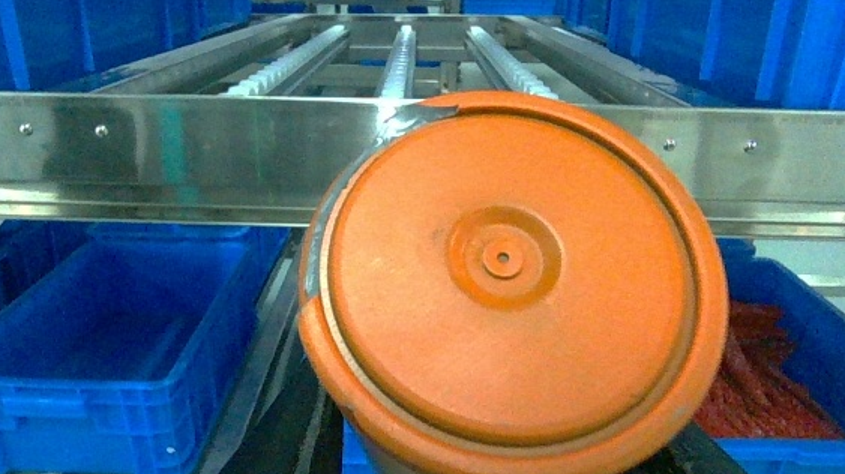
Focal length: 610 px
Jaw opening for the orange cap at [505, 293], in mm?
43 mm.
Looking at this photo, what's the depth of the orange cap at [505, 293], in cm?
6.5 cm.
